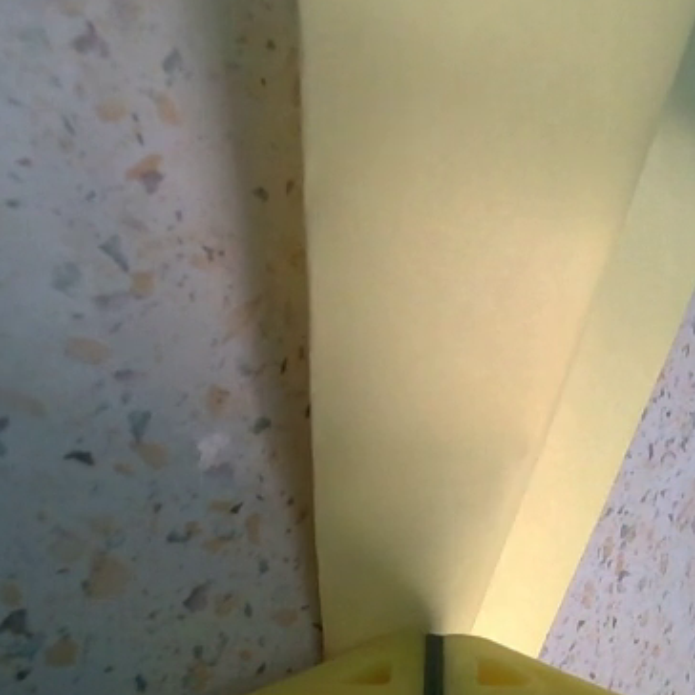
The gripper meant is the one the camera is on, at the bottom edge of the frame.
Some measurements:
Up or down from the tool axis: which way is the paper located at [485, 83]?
up
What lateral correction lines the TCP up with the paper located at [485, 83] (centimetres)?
right 0.5
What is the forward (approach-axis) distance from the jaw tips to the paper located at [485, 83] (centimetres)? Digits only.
1.6
